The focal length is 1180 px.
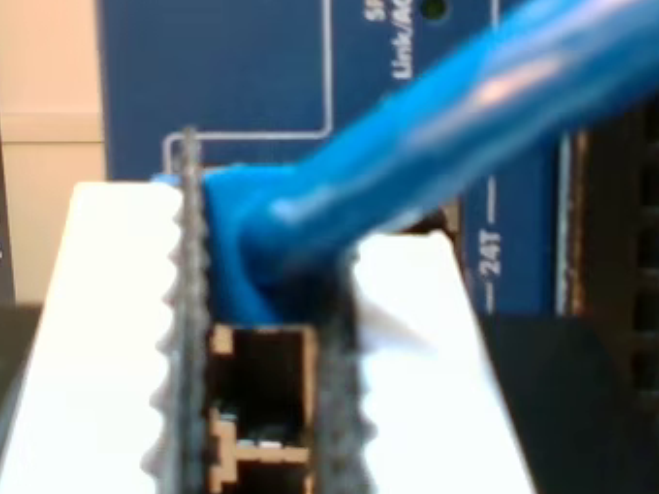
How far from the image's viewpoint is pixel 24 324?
0.298ft

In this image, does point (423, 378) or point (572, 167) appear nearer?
point (423, 378)

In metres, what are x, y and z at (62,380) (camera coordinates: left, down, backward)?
(0.019, 0.010, -0.083)

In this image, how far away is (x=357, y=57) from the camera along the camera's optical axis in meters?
0.113

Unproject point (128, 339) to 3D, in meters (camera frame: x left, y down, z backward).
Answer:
(0.015, 0.007, -0.088)

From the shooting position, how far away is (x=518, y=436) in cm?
8.0

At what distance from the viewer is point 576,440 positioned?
80mm

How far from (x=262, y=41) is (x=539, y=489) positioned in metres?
0.056

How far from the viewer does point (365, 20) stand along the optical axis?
0.369ft

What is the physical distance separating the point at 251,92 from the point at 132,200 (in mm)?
17

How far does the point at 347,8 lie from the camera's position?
0.368ft

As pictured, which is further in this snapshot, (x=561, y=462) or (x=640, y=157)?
(x=640, y=157)

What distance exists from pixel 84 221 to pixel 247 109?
2.1 cm

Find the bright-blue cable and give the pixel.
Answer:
(535, 35)

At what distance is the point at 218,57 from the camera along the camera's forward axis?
0.114 m

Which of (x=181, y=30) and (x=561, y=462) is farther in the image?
(x=181, y=30)

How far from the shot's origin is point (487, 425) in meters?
0.081
